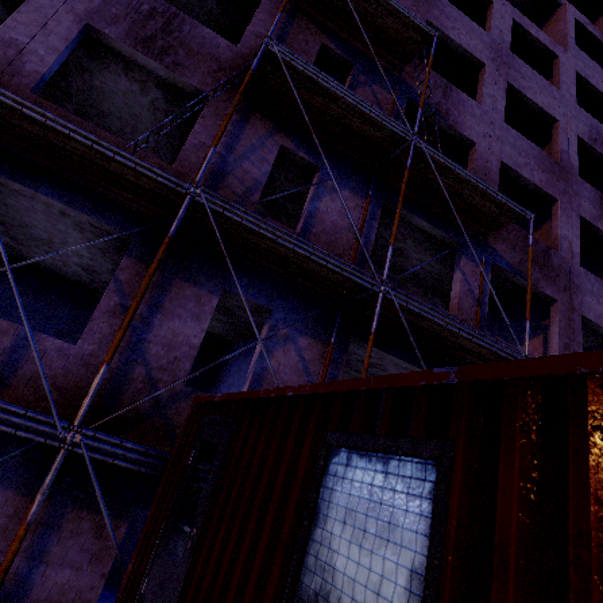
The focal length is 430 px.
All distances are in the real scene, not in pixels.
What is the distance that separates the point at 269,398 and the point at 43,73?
8281 mm

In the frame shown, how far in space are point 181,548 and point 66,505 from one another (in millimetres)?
3803

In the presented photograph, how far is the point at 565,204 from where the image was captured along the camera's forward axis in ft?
50.1

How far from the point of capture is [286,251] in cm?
830

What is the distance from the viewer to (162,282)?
27.1 ft

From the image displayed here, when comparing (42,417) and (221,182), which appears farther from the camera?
(221,182)

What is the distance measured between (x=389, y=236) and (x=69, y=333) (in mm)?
11052

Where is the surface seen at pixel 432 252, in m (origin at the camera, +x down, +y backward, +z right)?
(-1.66, -14.07, 4.29)

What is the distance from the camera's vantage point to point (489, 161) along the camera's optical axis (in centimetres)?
1384

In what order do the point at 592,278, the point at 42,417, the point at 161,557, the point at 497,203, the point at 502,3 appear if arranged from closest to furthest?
1. the point at 161,557
2. the point at 42,417
3. the point at 497,203
4. the point at 592,278
5. the point at 502,3

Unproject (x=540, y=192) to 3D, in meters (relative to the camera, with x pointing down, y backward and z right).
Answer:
(-3.95, -15.03, 8.49)

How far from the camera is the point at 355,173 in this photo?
1109 cm

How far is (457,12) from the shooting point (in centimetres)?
1518

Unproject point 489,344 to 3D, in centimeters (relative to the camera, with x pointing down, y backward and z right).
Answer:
(88, -964, 411)

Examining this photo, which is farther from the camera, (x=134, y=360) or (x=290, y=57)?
(x=290, y=57)

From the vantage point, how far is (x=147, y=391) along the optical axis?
7.79 m

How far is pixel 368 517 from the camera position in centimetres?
214

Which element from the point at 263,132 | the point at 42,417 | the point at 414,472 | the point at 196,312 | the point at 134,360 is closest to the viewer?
the point at 414,472

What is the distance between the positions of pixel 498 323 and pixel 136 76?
564 inches

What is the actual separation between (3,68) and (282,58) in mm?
5429

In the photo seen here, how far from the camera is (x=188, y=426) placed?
19.5ft

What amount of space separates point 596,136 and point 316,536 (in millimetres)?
21280
